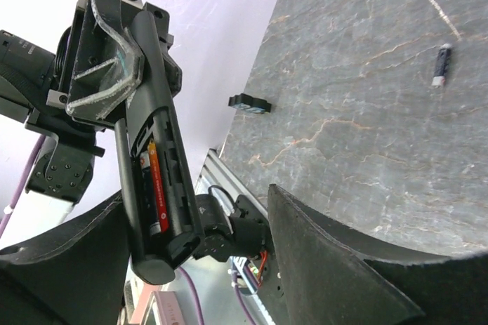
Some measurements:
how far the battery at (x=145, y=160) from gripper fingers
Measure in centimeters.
3.3 centimeters
